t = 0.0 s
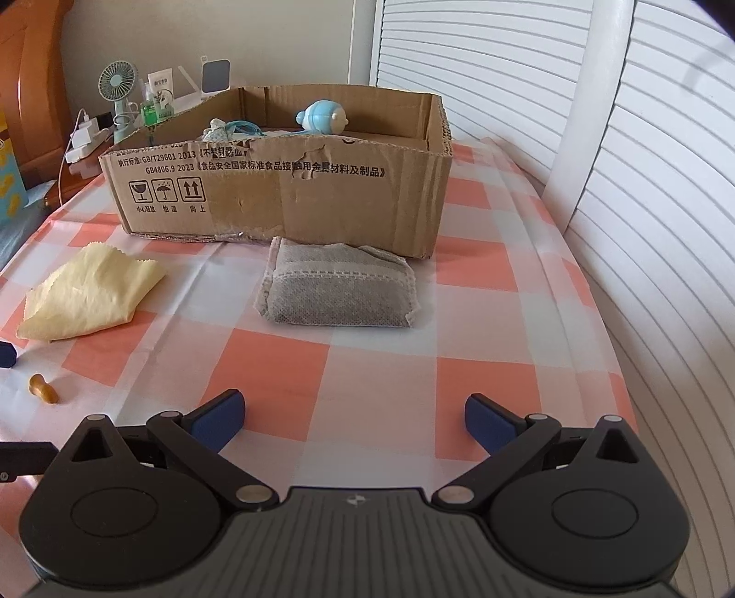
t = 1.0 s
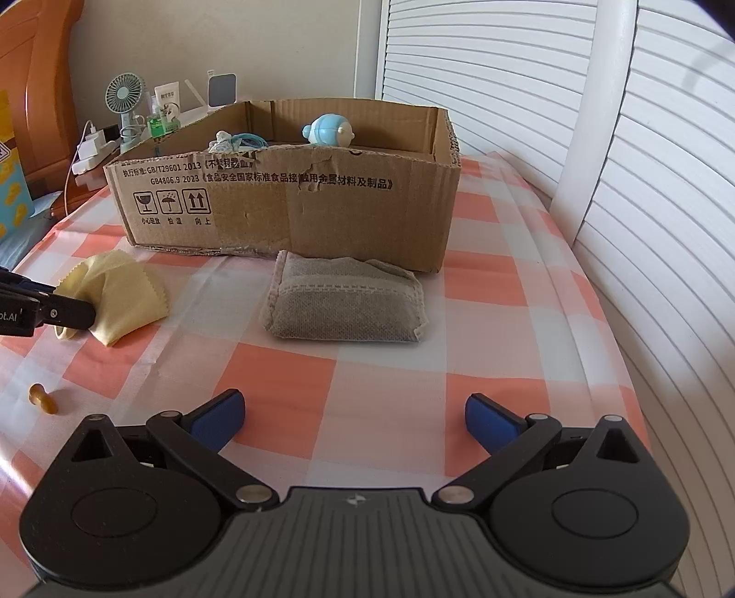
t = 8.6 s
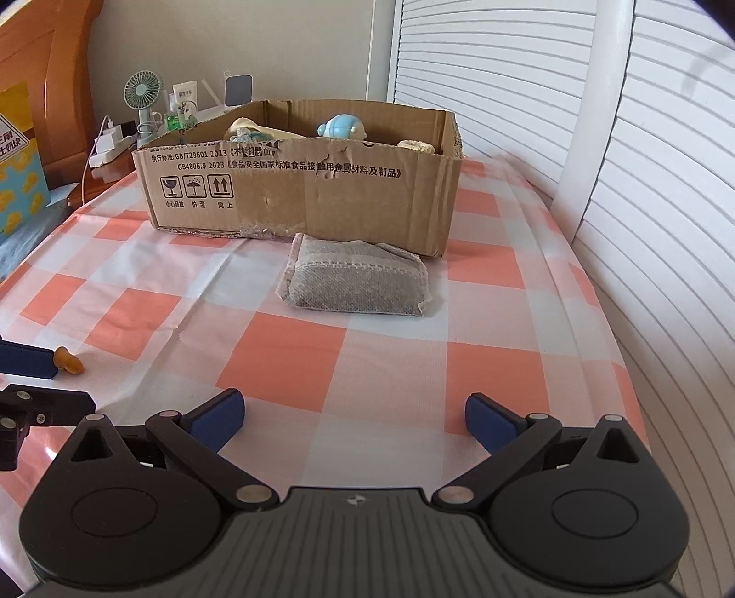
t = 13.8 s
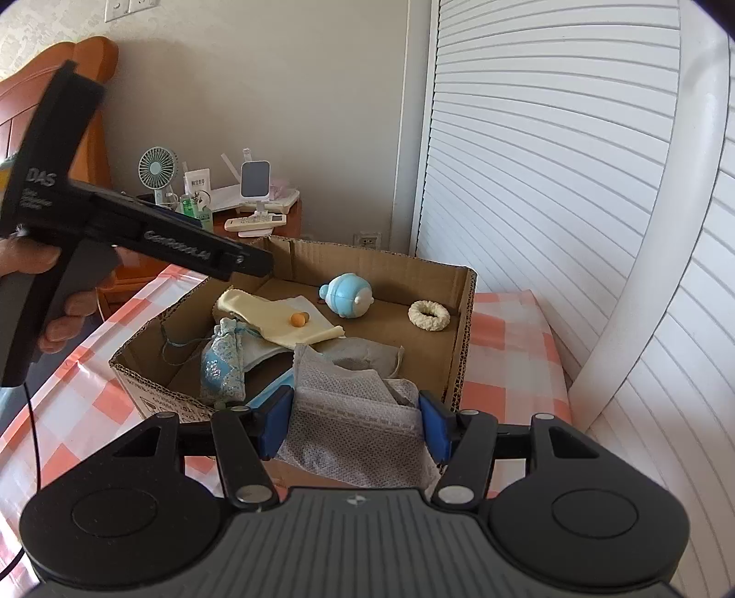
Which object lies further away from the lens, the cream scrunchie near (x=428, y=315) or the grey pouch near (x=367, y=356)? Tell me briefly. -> The farther one is the cream scrunchie.
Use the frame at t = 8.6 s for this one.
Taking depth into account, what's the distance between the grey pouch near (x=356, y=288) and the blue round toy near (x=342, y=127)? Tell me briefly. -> That's roughly 24.3 cm.
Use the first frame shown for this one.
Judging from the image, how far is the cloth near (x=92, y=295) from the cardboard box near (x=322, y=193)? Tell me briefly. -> Approximately 16.1 cm.
